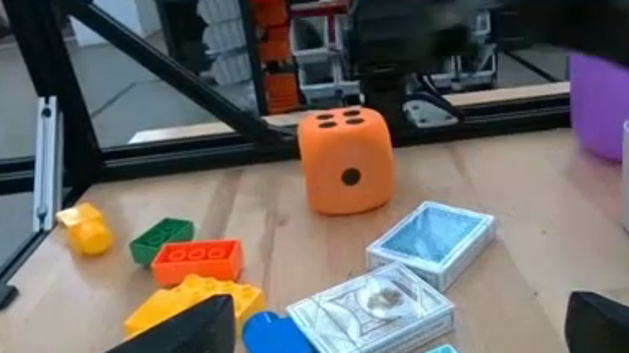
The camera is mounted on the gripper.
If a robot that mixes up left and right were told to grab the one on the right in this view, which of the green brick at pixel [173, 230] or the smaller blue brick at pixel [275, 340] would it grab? The green brick.
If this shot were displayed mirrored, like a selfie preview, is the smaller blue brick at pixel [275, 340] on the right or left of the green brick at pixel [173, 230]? Left.
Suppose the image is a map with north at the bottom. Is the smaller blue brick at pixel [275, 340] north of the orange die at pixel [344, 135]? Yes.
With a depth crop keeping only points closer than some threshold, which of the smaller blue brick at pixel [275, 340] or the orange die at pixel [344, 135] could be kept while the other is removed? The smaller blue brick.
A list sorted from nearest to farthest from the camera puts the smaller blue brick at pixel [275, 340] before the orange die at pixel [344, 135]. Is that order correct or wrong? Correct.
